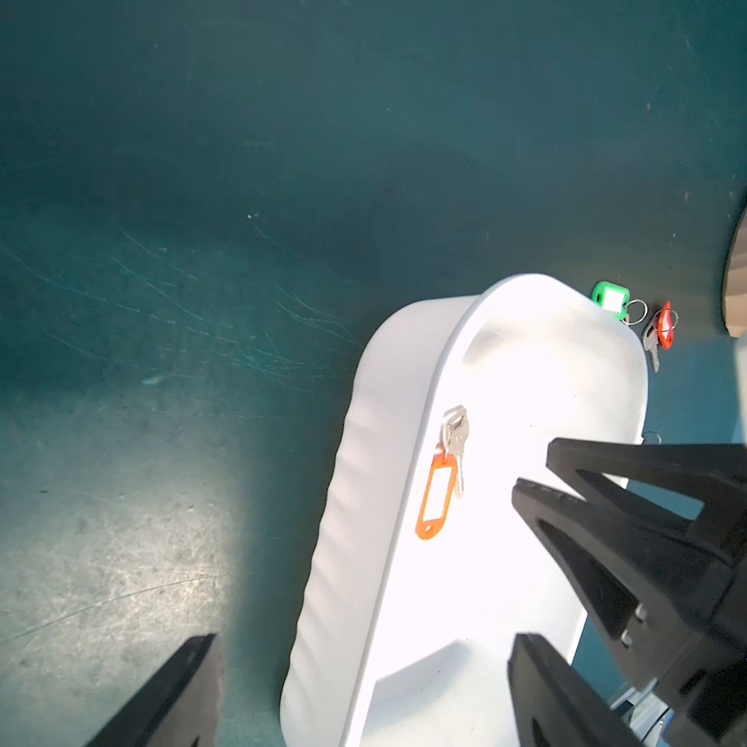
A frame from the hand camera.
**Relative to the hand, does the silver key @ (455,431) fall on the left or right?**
Right, no doubt.

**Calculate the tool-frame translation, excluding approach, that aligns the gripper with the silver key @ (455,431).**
Shift 48 mm to the right and 34 mm down.

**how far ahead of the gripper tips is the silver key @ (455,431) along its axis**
134 mm from the fingertips.

